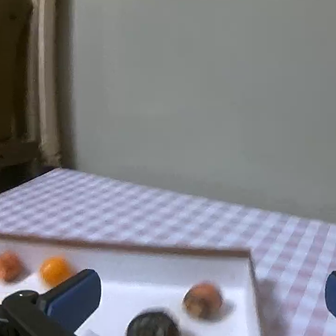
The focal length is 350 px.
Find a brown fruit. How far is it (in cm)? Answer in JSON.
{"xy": [204, 300], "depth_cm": 27.1}
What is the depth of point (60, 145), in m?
0.74
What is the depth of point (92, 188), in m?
0.58
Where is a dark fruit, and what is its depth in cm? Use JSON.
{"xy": [153, 334], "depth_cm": 22.7}
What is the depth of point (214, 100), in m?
0.54
